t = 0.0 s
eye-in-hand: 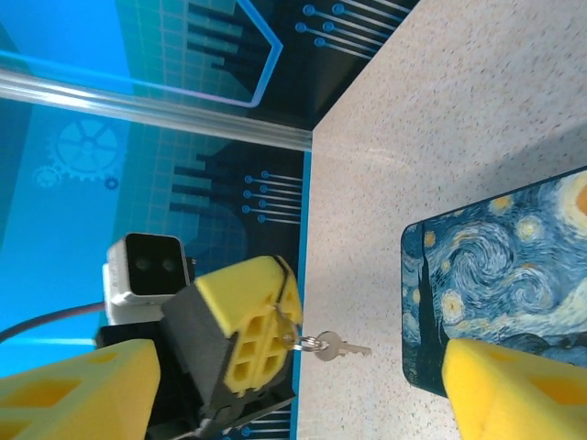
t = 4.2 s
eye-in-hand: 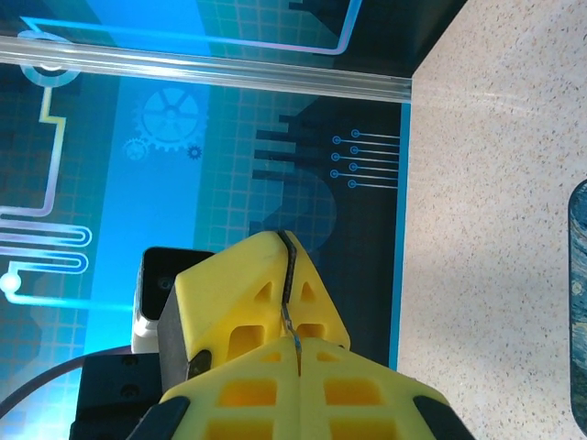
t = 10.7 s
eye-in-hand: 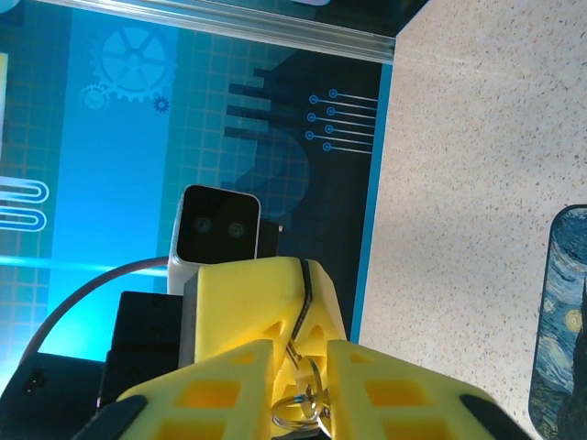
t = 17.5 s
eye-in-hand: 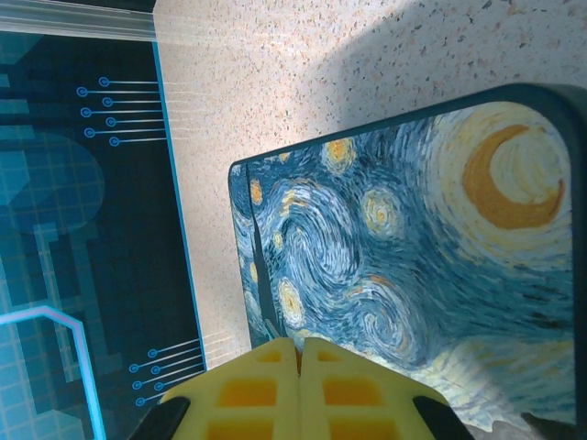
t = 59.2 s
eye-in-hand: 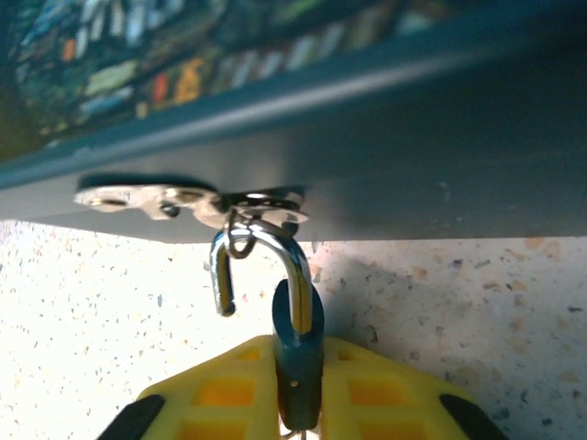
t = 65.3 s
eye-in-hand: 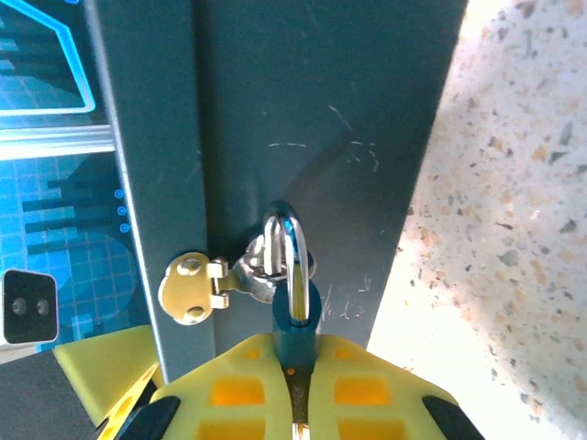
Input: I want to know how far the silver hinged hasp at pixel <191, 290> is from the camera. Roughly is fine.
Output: 89 mm
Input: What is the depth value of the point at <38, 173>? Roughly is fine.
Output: 700 mm
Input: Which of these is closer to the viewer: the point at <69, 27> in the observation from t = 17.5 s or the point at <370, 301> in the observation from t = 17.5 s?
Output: the point at <370, 301> in the observation from t = 17.5 s
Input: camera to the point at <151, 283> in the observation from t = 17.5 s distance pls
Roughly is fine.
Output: 723 mm
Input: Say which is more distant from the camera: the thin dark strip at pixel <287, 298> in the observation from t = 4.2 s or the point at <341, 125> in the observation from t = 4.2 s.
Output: the point at <341, 125> in the observation from t = 4.2 s
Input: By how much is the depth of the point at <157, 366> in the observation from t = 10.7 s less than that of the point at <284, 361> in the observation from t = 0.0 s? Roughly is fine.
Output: 42 mm
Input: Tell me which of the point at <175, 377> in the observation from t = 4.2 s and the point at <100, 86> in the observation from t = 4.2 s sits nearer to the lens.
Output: the point at <175, 377> in the observation from t = 4.2 s
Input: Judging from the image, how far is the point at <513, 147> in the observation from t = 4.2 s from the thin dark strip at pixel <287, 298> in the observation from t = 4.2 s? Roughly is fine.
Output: 362 mm
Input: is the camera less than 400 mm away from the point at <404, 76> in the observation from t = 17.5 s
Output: yes
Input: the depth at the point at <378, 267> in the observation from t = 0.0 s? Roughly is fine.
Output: 490 mm
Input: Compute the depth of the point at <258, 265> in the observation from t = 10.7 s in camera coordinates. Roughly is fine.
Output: 105 mm
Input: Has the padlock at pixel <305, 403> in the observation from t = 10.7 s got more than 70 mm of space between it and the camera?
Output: yes
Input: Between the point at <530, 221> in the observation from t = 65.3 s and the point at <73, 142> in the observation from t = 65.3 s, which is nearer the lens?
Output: the point at <530, 221> in the observation from t = 65.3 s
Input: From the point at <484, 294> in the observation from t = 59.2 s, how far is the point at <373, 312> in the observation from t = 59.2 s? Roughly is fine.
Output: 27 mm
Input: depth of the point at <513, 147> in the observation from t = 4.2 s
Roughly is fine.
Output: 365 mm
